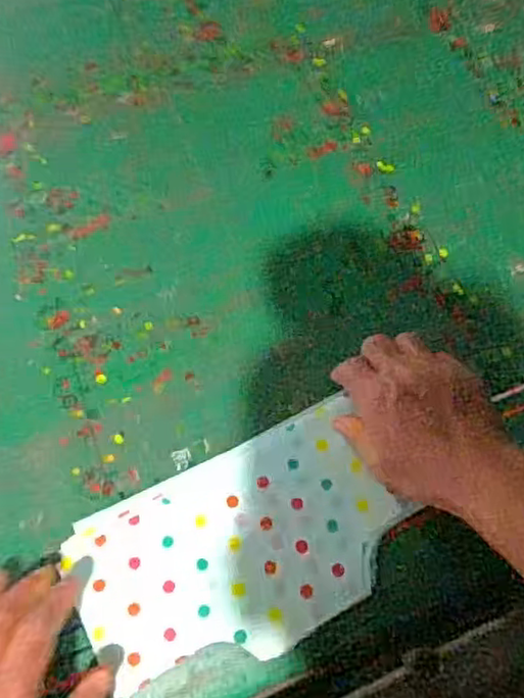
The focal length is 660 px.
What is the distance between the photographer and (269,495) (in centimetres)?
53.1

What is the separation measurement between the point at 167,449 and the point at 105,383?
0.08m

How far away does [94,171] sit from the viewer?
0.68m

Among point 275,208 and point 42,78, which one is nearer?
point 275,208

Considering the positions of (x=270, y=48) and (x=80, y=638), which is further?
(x=270, y=48)

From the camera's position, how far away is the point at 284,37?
778 mm

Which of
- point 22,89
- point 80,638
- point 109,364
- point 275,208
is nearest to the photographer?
point 80,638

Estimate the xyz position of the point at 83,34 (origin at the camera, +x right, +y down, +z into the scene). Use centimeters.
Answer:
(-21.2, -37.4, 77.2)

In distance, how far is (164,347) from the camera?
592mm

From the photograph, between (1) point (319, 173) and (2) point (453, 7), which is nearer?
(1) point (319, 173)

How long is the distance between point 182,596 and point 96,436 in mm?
147

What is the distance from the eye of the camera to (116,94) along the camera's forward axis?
2.390 feet

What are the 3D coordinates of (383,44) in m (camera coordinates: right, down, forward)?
(0.146, -0.367, 0.766)

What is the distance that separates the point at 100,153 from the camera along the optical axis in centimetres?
69.0

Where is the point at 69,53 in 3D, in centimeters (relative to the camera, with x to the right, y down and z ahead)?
(-22.3, -34.4, 75.9)

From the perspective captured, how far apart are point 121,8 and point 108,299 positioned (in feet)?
1.36

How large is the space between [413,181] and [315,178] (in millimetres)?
104

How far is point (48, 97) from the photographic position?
2.394 ft

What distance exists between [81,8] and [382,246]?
0.49 m

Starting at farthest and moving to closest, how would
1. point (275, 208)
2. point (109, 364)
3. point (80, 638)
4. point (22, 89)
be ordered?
point (22, 89), point (275, 208), point (109, 364), point (80, 638)

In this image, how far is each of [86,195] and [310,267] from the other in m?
0.24

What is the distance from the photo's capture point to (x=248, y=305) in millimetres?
619

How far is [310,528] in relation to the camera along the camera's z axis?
0.52m
